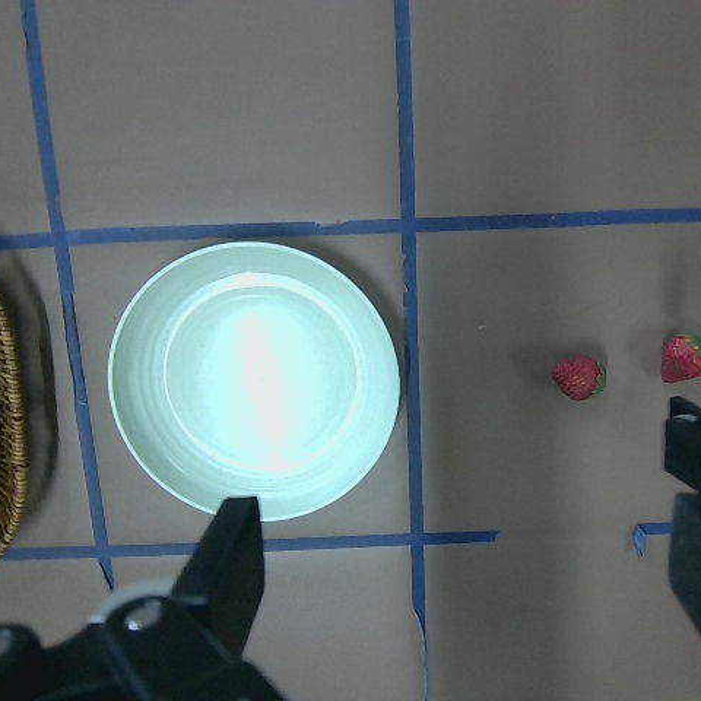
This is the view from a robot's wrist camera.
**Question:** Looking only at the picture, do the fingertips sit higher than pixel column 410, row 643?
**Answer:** Yes.

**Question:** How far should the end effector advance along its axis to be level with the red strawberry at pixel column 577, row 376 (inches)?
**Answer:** Around 11.9 inches forward.

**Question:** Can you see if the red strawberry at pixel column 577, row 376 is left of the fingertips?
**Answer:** No.

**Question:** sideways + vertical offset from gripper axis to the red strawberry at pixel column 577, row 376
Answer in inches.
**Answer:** Move 3.6 inches right and 1.7 inches down.

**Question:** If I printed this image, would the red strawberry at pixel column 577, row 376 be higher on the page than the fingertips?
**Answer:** Yes.

